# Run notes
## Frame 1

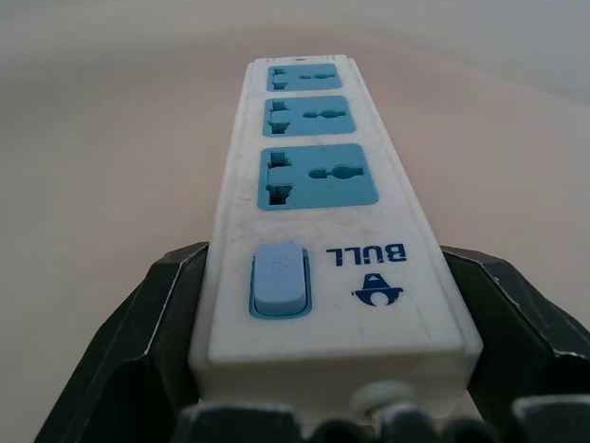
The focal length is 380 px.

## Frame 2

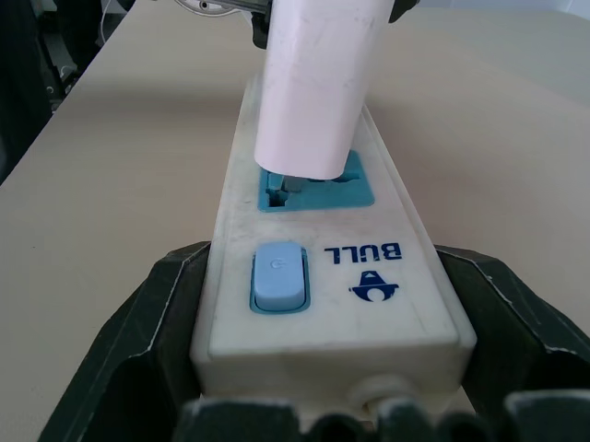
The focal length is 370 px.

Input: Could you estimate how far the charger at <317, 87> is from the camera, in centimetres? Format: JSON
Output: {"result_cm": 8}
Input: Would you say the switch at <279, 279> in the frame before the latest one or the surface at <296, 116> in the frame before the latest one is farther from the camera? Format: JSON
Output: {"result": "surface at <296, 116> in the frame before the latest one"}
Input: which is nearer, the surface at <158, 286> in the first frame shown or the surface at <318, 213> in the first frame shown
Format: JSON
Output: {"result": "surface at <158, 286> in the first frame shown"}
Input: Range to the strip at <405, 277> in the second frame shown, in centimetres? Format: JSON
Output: {"result_cm": 8}
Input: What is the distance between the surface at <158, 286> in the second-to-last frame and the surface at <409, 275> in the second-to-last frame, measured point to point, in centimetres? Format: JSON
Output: {"result_cm": 5}
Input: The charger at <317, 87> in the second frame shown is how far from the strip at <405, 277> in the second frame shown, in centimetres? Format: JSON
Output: {"result_cm": 4}
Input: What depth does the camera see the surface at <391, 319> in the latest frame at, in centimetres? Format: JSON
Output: {"result_cm": 7}
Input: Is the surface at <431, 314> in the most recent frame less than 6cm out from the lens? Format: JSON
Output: {"result": false}
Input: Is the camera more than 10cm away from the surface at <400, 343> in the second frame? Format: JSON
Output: {"result": false}
